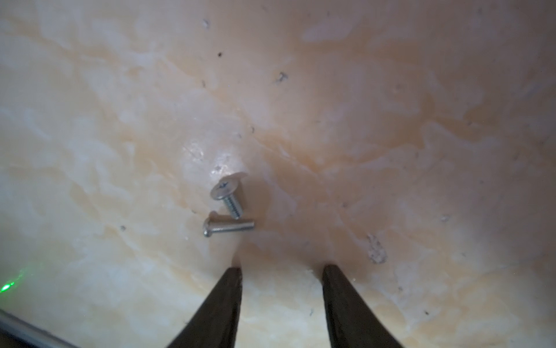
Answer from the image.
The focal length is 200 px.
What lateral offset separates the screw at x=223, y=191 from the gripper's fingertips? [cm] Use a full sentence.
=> Relative to the jaws, the side-to-side position of the screw at x=223, y=191 is 2.5 cm left.
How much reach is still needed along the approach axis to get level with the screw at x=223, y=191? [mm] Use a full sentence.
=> Only counting the approach direction, the screw at x=223, y=191 is forward of the fingertip plane by 9 mm.
